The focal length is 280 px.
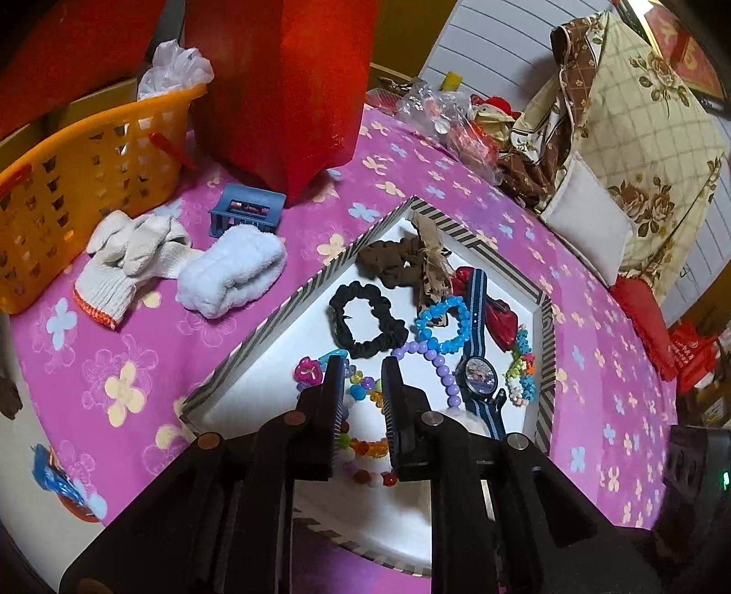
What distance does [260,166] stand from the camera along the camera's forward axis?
0.243 metres

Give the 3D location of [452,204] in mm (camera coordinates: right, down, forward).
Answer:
(154, -160, 444)

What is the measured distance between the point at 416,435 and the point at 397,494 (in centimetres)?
11.3

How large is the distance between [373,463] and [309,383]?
66 mm

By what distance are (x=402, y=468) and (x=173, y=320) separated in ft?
0.581

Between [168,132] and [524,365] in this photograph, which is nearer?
[168,132]

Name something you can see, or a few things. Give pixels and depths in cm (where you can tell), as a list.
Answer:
- tall red bag (283, 87): 15.5 cm
- pink flowered cloth (137, 357): 13.8 cm
- floral cushion (640, 151)
- orange perforated basket (69, 183)

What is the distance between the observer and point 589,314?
42.5cm

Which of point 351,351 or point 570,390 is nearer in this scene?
point 351,351

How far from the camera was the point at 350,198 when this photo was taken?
1.108 ft

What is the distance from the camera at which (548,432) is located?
0.173 meters

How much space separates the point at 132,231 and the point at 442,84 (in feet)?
3.806

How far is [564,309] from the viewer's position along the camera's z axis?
385 mm

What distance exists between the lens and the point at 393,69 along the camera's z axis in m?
0.897

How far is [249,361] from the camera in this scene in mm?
160

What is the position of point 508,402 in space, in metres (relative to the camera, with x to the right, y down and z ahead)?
(0.137, 0.096, 0.223)

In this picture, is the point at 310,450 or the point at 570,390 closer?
the point at 310,450

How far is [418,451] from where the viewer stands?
66 mm
